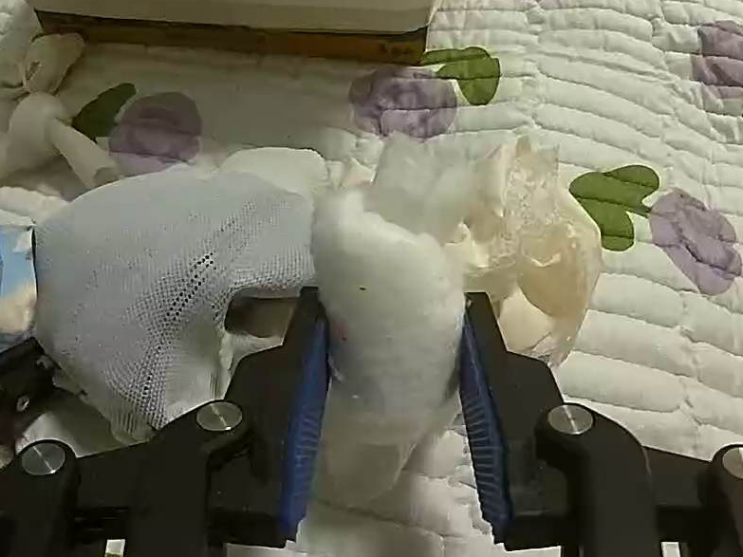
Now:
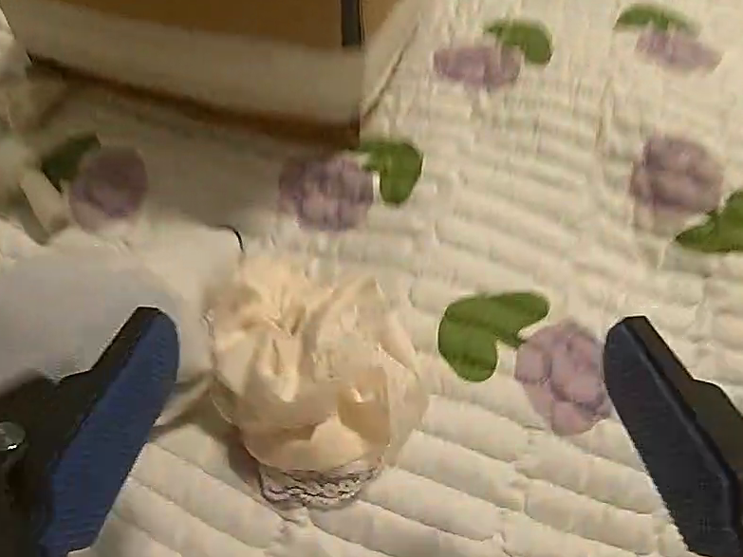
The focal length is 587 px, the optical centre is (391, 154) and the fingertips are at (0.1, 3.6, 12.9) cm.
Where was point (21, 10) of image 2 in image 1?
out of view
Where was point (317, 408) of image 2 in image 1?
[501, 279]
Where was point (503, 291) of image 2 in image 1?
[615, 168]
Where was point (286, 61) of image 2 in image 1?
out of view
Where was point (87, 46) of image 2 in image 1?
out of view
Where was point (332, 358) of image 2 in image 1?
[519, 213]
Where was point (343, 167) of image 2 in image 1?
[416, 78]
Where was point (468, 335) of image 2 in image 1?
[597, 209]
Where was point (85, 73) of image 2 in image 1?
[113, 22]
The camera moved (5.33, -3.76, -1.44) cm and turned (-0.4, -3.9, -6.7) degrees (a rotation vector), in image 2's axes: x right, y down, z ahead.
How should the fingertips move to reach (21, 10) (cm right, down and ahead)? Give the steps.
Match in image 1: out of view, so can't triangulate
Depth ≈ 25.7 cm
Right of the camera ≈ -19.5 cm
Down from the camera ≈ -7.6 cm
From the fingertips = (right, down, depth) − fingertips = (-19.5, -7.6, 25.7) − (0.1, 3.6, 12.9) = (-19.6, -11.2, 12.8) cm
Between the fingers? no
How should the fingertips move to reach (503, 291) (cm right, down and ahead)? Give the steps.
Match in image 1: (615, 168)
Lens distortion: small
With the camera's turn undone = (615, 168) rotated by (0.4, 3.9, 6.7) degrees = (659, 193)
Shift in x = 659 − 503 = 156 px
Pixels from centre = 659 − 391 = 268 px
Depth = (focal length × move right − pixels from centre × move ahead) / shift = (587 × 5.33 − 268 × (-1.44)) / 156 = (3128.71 − (-385.92)) / 156 = 3514.63 / 156 = 22.5 cm
Right of the camera ≈ 4.4 cm
Down from the camera ≈ 5.5 cm
From the fingertips = (right, down, depth) − fingertips = (4.4, 5.5, 22.5) − (0.1, 3.6, 12.9) = (4.3, 1.9, 9.6) cm
Between the fingers? no
